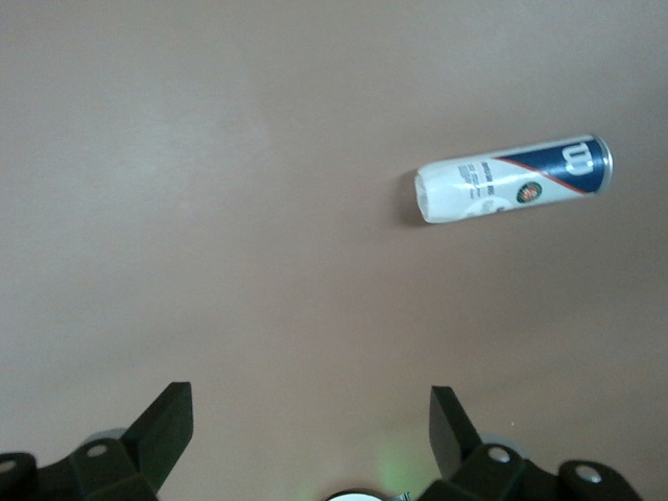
Operator: I need to know whether the can near (x=567, y=169) is less than 30 centimetres from the hand's fingertips.
Robot: no
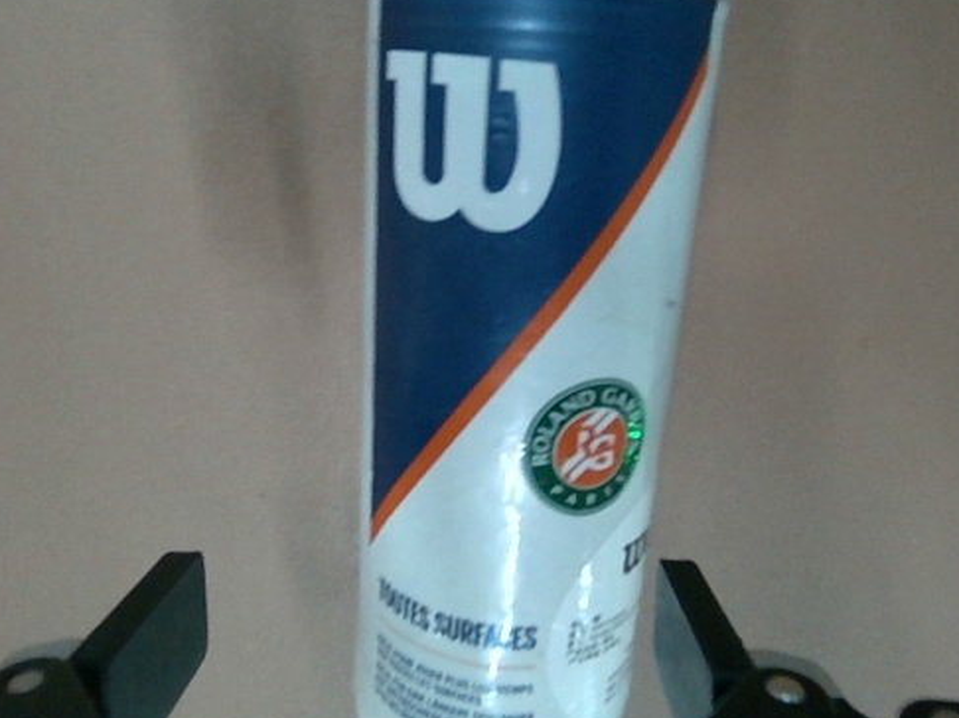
Operator: I need to know whether the can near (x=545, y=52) is less than 6 centimetres from the hand's fingertips.
Robot: no
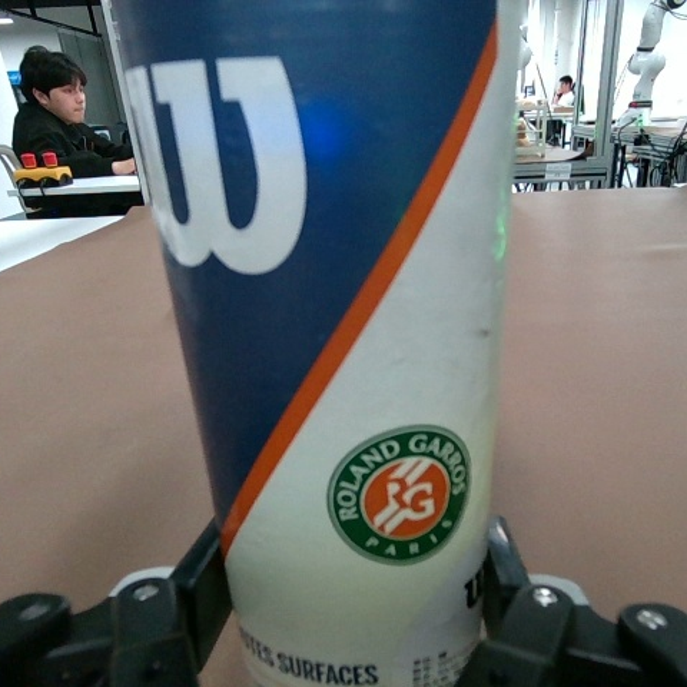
Operator: I need to know whether the can is less than 30 centimetres from the hand's fingertips.
Robot: yes
